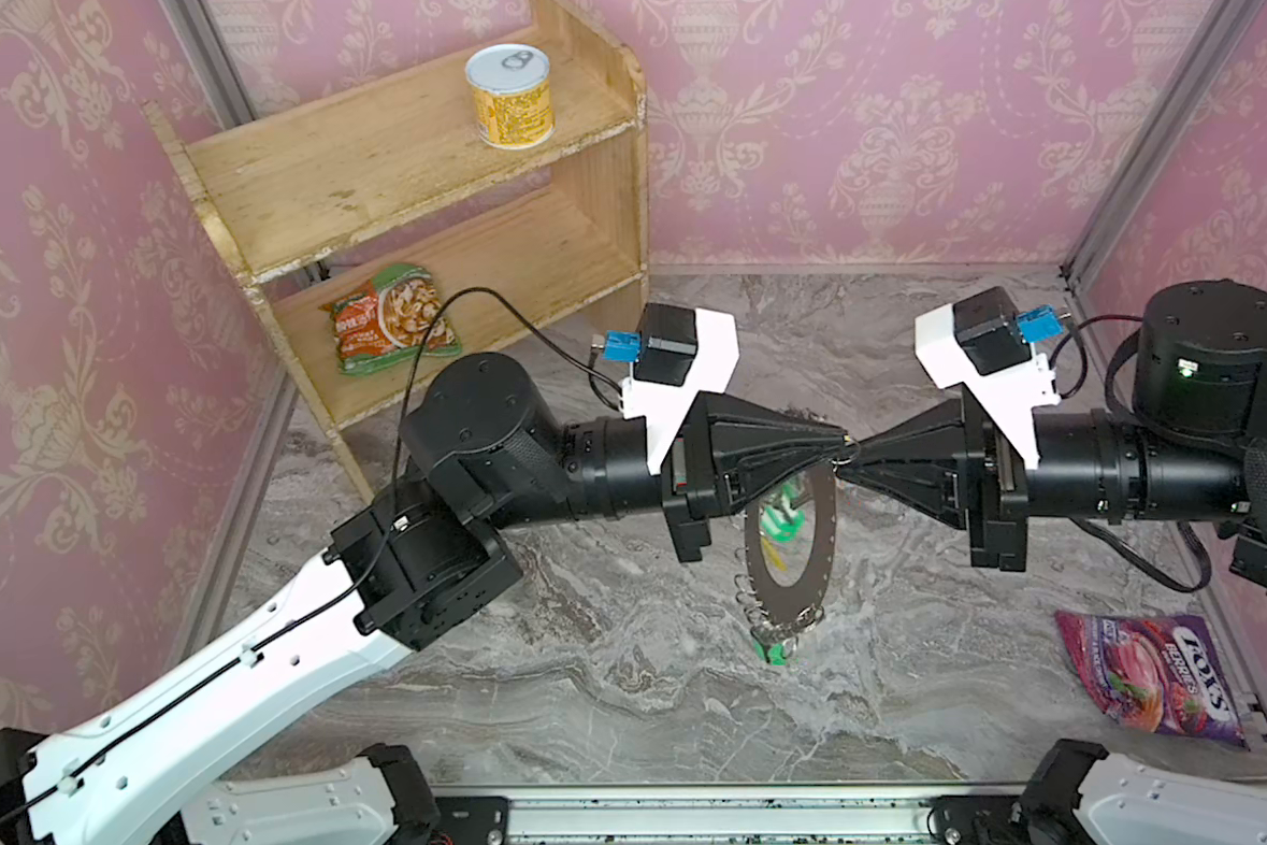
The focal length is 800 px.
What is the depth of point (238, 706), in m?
0.403
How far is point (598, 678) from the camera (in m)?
0.845
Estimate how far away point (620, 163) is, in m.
0.852
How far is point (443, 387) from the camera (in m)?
0.402
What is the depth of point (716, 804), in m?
0.777
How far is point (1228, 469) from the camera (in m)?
0.387
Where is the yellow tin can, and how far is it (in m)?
(512, 87), 0.701 m
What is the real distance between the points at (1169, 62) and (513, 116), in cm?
83.8
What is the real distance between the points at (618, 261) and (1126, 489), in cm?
63.4
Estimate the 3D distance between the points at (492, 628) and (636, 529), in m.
0.197
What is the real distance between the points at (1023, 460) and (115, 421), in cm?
86.0
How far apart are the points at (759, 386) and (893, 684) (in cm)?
41.2
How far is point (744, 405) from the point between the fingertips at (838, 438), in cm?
5.8
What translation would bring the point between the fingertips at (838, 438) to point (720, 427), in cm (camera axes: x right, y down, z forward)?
-6.9, -0.8, -2.0
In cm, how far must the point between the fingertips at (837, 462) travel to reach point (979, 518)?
8.3
